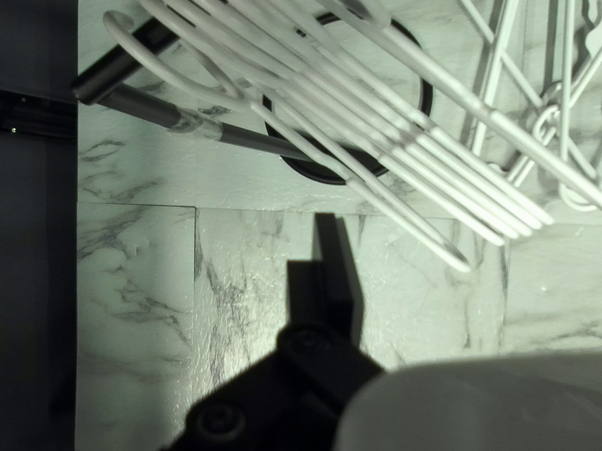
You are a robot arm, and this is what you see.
Is distance camera to pixel (433, 13) smaller than 0.31m? (yes/no)
Answer: No.
Given 0.71m, is pixel (520, 48) nearer the camera than that? (yes/no)
Answer: Yes.
Looking at this photo, what's the depth of pixel (20, 262)? (in m)
Answer: 0.691m.
What's the range from the camera to pixel (133, 385)? (in m)
Answer: 0.616m.
